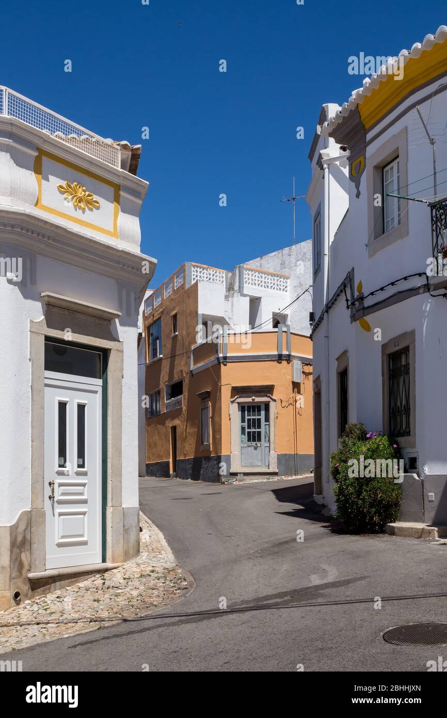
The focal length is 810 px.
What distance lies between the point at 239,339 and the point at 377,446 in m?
16.2

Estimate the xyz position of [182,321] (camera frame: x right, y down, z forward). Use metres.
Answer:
(-1.67, -1.52, 33.09)

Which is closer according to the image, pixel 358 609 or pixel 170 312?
pixel 358 609

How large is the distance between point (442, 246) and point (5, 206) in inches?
241

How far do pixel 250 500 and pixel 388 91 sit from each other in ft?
31.4

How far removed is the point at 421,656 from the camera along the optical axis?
5820mm

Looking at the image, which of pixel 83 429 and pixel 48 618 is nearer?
pixel 48 618

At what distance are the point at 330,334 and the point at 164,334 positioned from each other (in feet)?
59.7

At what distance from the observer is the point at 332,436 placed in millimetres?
16875

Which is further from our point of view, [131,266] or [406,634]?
[131,266]

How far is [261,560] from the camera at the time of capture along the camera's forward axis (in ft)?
35.6

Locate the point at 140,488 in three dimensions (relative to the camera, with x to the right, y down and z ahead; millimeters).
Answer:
(-2544, 3970, 25000)

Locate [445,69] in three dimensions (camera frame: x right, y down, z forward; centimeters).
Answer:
(329, -428, 1205)

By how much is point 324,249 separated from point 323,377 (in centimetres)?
283

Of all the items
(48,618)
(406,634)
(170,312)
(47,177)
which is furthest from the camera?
(170,312)

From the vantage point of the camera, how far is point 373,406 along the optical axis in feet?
44.8

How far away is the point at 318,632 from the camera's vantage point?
675 cm

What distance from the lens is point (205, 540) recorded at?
42.5 feet

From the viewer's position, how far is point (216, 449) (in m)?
28.5

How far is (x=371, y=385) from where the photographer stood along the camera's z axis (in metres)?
13.8

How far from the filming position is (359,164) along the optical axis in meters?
14.5

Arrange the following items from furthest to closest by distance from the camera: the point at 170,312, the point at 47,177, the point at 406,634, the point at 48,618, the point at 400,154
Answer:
1. the point at 170,312
2. the point at 400,154
3. the point at 47,177
4. the point at 48,618
5. the point at 406,634
